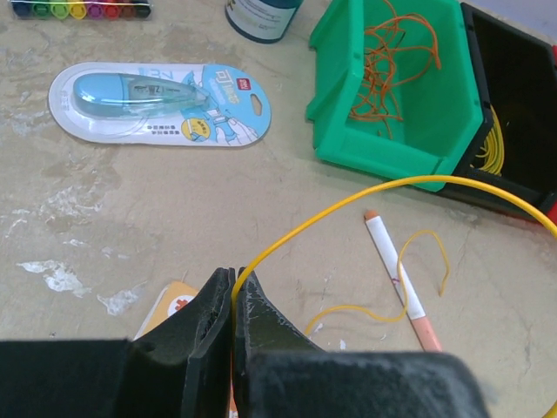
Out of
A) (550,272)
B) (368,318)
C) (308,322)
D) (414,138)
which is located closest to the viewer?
(308,322)

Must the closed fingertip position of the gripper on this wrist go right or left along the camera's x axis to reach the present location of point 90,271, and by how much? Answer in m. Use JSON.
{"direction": "left", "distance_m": 0.100}

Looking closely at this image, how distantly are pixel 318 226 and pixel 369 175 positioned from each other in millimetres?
79

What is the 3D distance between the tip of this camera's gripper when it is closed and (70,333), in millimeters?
128

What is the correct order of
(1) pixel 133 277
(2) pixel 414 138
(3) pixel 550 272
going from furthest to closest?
(3) pixel 550 272 → (2) pixel 414 138 → (1) pixel 133 277

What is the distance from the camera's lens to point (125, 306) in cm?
22.4

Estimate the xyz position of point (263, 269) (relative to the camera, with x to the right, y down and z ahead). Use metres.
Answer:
(-0.011, 0.044, 0.269)

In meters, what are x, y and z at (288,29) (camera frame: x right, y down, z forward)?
(0.009, -0.180, 0.376)

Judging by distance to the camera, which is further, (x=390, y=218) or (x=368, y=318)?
(x=390, y=218)

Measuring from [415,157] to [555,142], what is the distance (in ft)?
0.536

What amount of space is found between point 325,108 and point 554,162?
0.232 m

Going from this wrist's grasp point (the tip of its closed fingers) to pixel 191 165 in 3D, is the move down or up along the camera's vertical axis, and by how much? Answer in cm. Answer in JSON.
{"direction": "up", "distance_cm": 5.9}

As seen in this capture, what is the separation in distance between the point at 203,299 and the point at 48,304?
0.156 metres

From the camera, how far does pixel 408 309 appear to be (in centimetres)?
30.2

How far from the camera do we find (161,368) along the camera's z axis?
1.58 inches

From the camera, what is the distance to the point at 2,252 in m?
0.208

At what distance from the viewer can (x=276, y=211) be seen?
29.2cm

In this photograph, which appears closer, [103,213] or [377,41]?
[103,213]

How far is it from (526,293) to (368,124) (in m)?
0.220

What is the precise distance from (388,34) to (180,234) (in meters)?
0.281

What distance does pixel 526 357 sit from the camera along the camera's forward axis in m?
0.337

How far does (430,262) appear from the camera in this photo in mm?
334

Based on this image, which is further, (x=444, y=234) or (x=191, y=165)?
(x=444, y=234)

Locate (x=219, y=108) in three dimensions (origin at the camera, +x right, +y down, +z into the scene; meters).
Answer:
(-0.048, -0.082, 0.304)

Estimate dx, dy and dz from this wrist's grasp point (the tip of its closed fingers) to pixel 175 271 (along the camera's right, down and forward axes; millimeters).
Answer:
(-52, 15, 97)

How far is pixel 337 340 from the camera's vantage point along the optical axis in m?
0.271

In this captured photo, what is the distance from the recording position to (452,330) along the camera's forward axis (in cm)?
31.6
